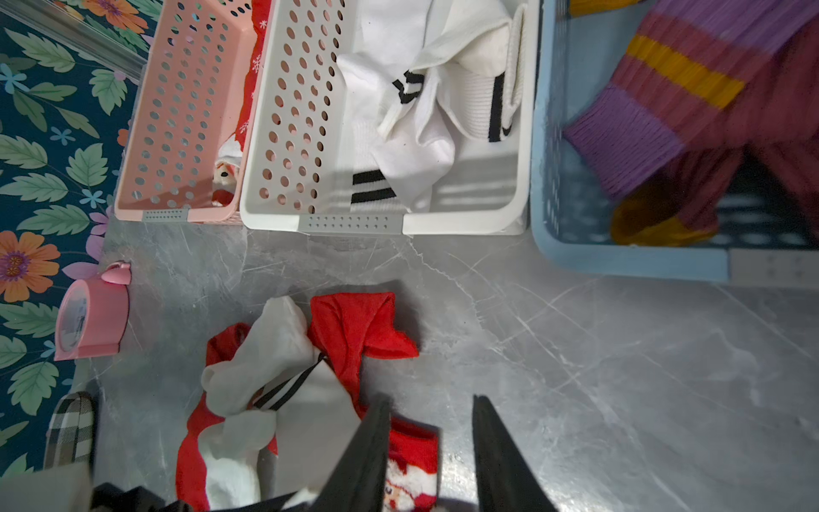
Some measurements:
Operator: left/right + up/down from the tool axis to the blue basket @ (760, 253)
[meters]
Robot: About 0.114m to the right and 0.043m up.
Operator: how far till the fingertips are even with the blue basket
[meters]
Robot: I'd say 0.024m.
